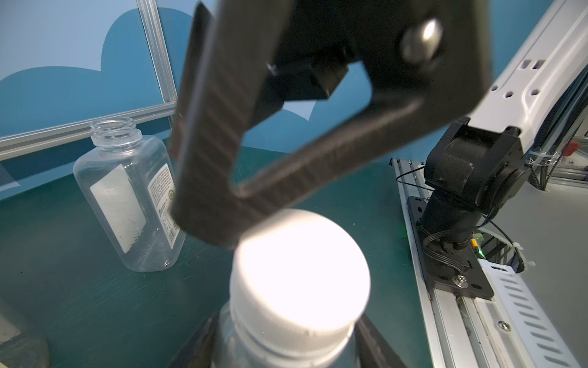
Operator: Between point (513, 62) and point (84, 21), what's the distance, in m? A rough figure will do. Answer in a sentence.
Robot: The actual distance between point (513, 62) and point (84, 21) is close to 0.74 m.
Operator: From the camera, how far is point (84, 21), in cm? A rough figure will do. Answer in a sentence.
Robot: From the viewpoint of this photo, point (84, 21) is 44 cm away.
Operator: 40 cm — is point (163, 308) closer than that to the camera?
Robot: yes
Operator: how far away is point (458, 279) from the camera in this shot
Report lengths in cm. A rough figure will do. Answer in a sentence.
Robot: The camera sees point (458, 279) at a depth of 24 cm.
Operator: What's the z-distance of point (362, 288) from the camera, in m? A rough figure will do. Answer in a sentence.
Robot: Point (362, 288) is at a depth of 0.06 m.
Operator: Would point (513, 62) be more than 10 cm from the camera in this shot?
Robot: yes
